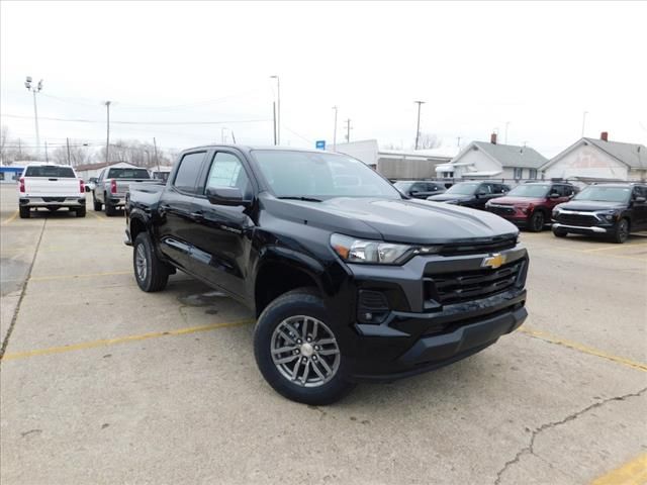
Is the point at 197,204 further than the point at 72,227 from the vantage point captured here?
No

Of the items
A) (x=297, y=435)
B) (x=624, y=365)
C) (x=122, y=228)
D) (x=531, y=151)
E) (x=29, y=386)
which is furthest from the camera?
(x=531, y=151)

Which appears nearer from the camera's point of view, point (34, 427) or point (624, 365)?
point (34, 427)

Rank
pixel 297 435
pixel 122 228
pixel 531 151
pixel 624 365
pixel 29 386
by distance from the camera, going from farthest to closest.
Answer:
pixel 531 151 > pixel 122 228 > pixel 624 365 > pixel 29 386 > pixel 297 435

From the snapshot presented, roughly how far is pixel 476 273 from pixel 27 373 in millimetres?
3539

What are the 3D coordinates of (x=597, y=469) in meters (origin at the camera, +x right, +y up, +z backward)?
(1.57, -1.30, -2.65)

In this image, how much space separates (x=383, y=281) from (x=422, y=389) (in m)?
1.23

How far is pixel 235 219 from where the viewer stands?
154 inches

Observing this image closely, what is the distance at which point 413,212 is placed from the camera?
11.2 ft

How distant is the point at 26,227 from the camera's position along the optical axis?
1329 cm

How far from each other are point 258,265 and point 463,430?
6.02 ft

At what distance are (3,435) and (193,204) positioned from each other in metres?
2.52

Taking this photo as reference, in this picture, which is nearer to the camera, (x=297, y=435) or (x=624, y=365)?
(x=297, y=435)

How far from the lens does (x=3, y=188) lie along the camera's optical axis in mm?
47656

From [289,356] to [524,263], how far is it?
195 centimetres

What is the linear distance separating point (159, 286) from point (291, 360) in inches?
134

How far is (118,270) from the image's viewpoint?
7695 mm

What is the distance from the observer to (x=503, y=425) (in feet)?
10.0

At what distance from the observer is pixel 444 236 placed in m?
2.95

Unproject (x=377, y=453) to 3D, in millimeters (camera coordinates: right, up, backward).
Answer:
(321, -1250, -2744)

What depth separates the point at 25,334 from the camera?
4.54 metres

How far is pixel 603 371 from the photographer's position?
13.0 feet

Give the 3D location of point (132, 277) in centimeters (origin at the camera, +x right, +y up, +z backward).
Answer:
(-296, -54, -719)
